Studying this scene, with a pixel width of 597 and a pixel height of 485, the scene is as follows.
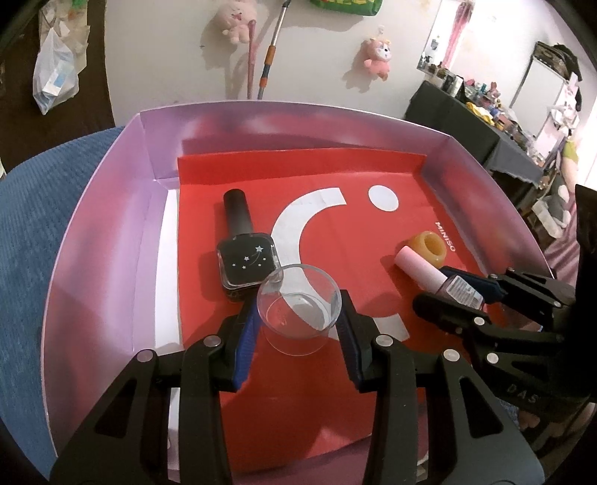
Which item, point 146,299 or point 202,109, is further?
point 202,109

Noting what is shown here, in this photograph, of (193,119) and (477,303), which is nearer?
(477,303)

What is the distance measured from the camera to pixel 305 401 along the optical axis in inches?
3.92

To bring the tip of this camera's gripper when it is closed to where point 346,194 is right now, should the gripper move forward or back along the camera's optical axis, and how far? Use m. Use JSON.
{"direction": "forward", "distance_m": 0.070}

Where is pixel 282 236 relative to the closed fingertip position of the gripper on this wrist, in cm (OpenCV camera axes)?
(-1.0, -3.6, 3.1)

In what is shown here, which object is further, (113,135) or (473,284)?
(113,135)

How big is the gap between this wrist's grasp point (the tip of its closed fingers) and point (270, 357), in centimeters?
3.7

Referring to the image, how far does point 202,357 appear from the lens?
0.065 m

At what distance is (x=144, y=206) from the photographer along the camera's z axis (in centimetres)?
15.1

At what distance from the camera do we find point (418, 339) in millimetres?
130

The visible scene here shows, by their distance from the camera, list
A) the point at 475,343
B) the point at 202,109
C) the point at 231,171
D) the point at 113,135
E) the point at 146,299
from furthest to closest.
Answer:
the point at 113,135, the point at 231,171, the point at 202,109, the point at 146,299, the point at 475,343

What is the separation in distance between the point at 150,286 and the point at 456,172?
30.4 cm

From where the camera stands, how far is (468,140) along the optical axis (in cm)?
88.3

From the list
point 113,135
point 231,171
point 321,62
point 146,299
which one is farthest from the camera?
point 321,62

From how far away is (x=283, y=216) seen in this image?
17.2 cm

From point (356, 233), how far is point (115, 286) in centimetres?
17.1

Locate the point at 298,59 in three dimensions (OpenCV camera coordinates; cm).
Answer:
(1.1, -90.3, 90.2)

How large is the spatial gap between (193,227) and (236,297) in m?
0.065

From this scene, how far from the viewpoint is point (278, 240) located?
15.9 cm

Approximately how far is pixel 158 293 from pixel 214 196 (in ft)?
0.284

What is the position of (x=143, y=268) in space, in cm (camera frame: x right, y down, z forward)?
(-10.0, 1.9, 12.6)

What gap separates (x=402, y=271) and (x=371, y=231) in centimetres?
4.1

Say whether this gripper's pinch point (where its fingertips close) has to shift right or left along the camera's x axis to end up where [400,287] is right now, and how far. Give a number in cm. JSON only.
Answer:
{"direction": "right", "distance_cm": 7.6}

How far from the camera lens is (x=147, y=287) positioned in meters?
0.120

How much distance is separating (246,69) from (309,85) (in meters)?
0.355

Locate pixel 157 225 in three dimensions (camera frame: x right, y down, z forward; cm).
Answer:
(-10.3, -1.0, 14.8)

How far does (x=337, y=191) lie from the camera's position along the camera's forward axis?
20.0 cm
